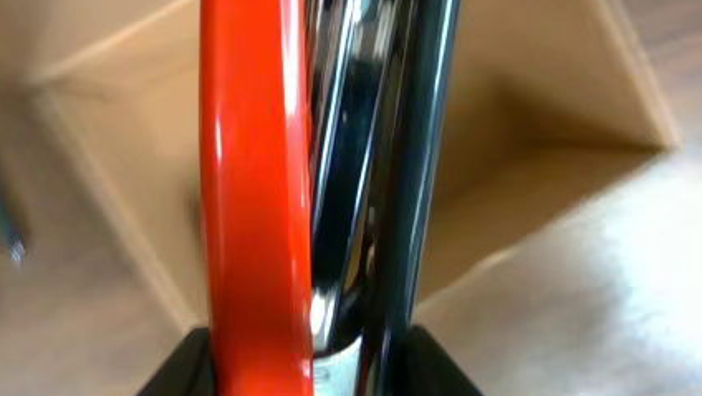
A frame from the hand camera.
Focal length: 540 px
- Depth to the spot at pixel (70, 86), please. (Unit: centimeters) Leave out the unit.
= 26.2
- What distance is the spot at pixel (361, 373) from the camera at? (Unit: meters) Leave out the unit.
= 0.080
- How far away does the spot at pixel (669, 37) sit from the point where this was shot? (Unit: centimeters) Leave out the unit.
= 30.9
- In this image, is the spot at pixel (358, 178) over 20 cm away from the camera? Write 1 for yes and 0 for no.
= 0
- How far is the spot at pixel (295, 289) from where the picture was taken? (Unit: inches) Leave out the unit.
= 2.7
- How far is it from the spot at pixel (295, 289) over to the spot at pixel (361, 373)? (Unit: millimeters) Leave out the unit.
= 20
